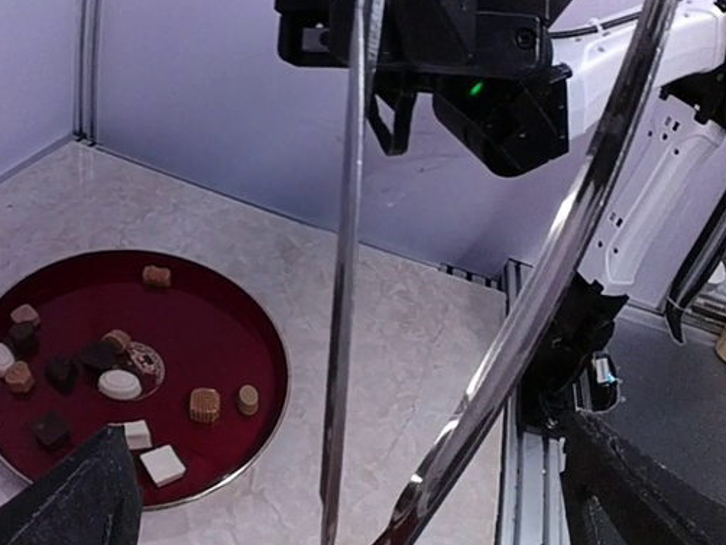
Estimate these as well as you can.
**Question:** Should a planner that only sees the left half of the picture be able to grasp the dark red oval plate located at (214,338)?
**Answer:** yes

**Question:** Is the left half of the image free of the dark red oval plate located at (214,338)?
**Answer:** no

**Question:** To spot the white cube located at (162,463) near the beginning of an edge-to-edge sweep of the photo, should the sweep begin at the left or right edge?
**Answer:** left

